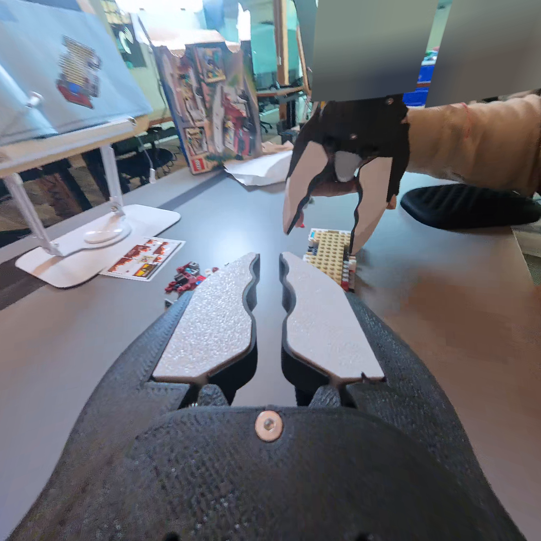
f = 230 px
Please report the distance between the lens and the spot at pixel x=187, y=51. 495 millimetres.
Please report the distance between the lens and the spot at pixel x=253, y=22. 4911 millimetres.
Please report the distance between the lens and the spot at pixel x=6, y=256. 384 millimetres.
Please report the distance between the lens and the spot at pixel x=436, y=301. 246 millimetres.
Please report the distance between the lens and the spot at pixel x=410, y=138. 276 millimetres.
Please report the distance between the lens and the spot at pixel x=500, y=249. 299 millimetres.
